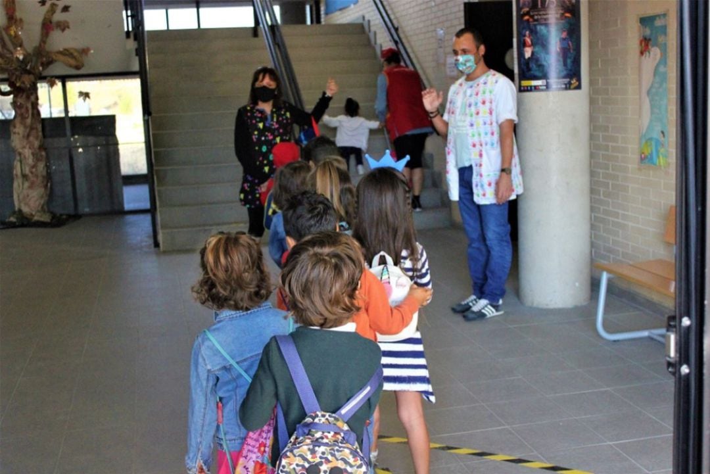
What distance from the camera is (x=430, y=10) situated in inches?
388

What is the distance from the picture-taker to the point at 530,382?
15.4 ft

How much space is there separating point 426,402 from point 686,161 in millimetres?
3114

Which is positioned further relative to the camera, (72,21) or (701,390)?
(72,21)

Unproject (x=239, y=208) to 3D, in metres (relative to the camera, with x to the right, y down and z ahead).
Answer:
(-1.22, -0.31, 9.48)

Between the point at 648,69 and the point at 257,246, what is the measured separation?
3776mm

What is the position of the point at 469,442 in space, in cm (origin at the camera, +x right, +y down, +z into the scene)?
(51, 91, 397)

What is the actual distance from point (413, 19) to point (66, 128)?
5152 mm

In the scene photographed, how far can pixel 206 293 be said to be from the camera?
270cm

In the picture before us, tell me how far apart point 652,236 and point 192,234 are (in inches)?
189

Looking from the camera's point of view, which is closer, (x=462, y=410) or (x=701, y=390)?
(x=701, y=390)

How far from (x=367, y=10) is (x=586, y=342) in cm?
826

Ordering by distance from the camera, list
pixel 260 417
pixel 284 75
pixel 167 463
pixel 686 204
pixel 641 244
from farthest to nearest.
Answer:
pixel 284 75
pixel 641 244
pixel 167 463
pixel 260 417
pixel 686 204

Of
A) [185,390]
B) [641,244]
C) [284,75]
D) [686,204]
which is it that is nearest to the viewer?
[686,204]

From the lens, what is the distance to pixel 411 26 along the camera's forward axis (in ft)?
34.8

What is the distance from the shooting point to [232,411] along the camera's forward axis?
2.69 metres

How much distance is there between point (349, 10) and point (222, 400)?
1145 cm

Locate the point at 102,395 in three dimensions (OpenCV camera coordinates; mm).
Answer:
(-1360, 855, 4836)

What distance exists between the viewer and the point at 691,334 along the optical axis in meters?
1.62

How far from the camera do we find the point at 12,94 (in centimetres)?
1124

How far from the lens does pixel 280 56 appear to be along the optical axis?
34.8 ft

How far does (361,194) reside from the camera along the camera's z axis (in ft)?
11.0

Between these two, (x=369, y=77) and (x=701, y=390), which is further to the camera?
(x=369, y=77)
